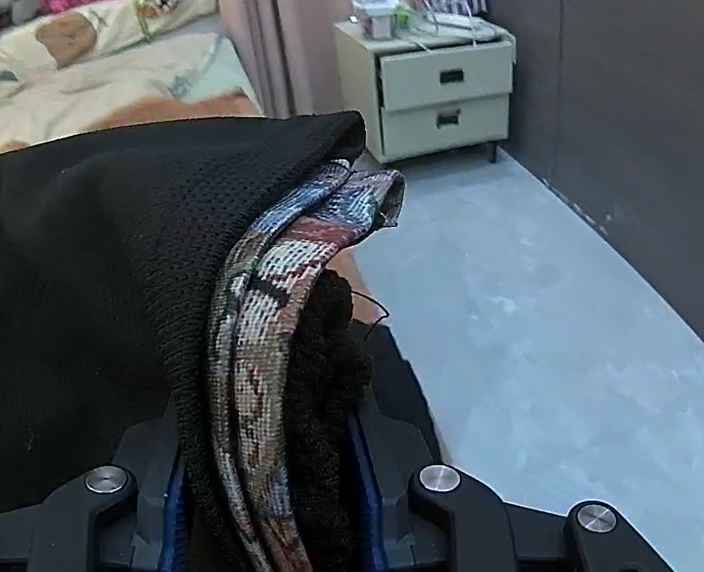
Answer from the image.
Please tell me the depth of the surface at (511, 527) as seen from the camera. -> Roughly 7 centimetres from the viewpoint.
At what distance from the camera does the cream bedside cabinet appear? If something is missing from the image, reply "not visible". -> Roughly 125 centimetres from the viewpoint.
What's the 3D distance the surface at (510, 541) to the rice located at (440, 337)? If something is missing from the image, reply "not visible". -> not visible
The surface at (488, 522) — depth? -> 7 centimetres, roughly.
